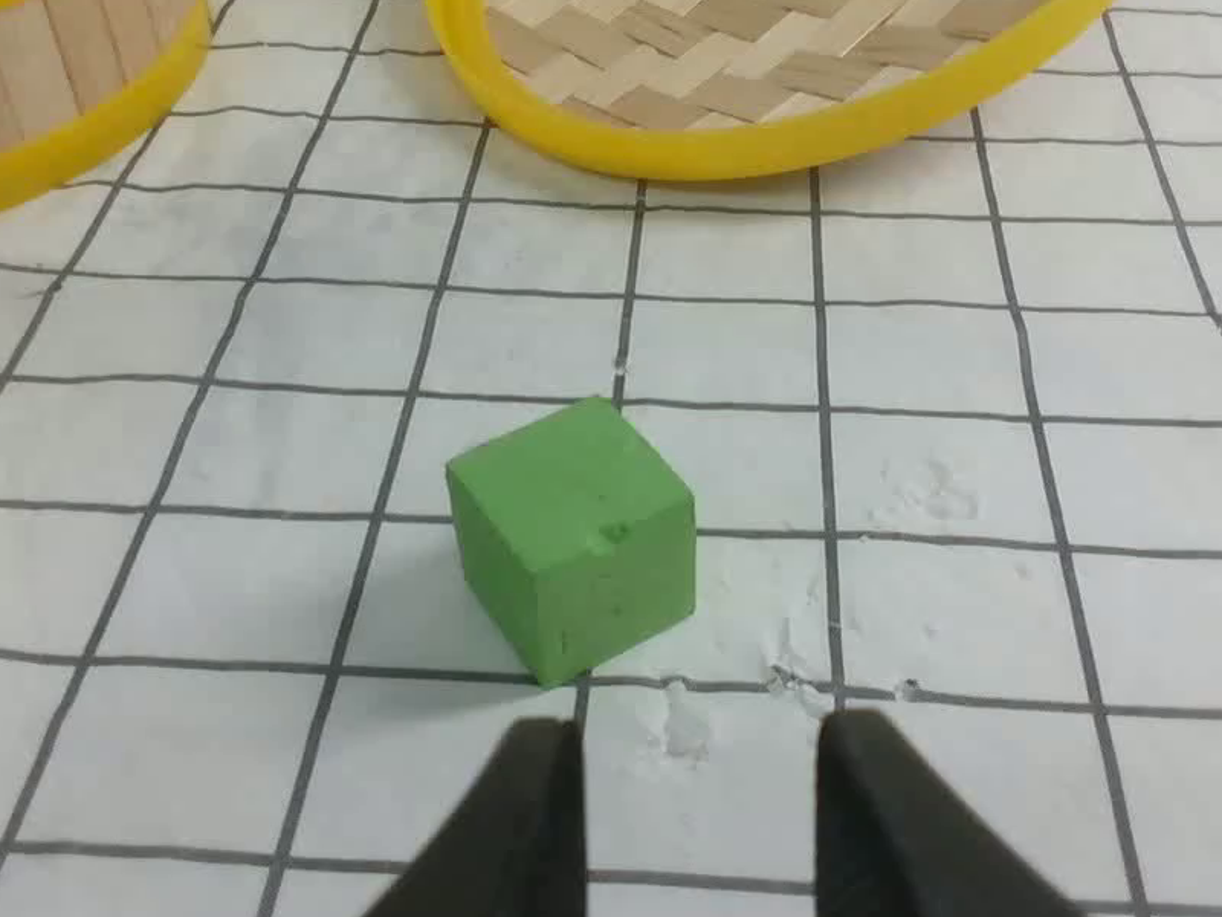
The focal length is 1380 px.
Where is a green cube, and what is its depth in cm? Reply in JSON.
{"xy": [575, 538], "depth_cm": 22.6}
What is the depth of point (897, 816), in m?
0.091
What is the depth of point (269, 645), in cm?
25.4
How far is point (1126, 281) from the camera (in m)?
0.325
